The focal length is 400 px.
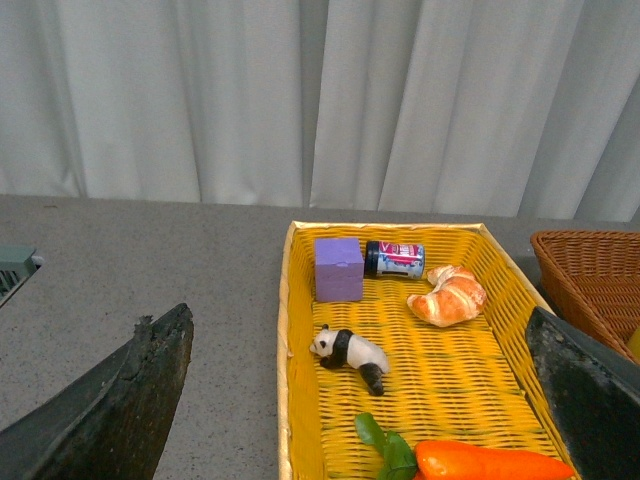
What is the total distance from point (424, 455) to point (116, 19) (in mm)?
657

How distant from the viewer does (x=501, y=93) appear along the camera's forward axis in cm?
62.4

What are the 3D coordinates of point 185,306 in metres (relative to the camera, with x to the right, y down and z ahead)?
(-0.033, 0.015, 0.098)

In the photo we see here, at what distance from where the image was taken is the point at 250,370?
1.383 ft

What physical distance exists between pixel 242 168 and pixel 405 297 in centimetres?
36.2

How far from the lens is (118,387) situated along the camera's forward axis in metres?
0.07

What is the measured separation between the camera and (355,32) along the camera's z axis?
0.56 meters

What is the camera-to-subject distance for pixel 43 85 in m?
0.62

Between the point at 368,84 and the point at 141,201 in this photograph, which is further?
the point at 141,201

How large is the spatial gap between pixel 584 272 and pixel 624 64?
327 millimetres

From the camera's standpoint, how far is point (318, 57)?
0.60 metres

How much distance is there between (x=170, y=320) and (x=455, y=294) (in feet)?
1.40

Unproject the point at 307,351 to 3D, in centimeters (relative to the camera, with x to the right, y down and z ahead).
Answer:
(-1.2, 11.0, 41.6)

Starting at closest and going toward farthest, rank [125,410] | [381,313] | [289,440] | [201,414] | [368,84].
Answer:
[125,410] < [289,440] < [201,414] < [381,313] < [368,84]

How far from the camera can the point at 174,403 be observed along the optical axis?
90mm

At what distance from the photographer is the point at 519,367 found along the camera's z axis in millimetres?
426

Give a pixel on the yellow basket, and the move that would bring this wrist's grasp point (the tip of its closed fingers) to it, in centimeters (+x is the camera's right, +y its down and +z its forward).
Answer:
[288, 331], offset (-4.0, 6.4, 28.2)

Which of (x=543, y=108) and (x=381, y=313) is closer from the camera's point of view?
(x=381, y=313)
